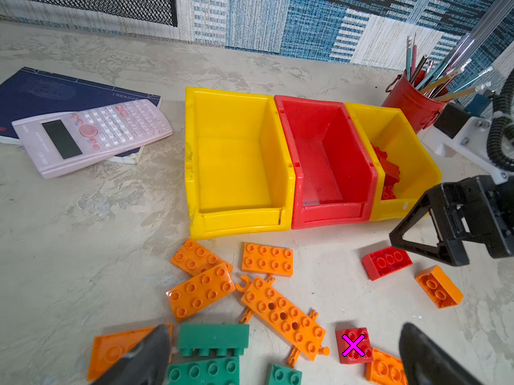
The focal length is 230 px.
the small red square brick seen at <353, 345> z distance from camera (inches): 10.1
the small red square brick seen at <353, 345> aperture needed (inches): 1.4
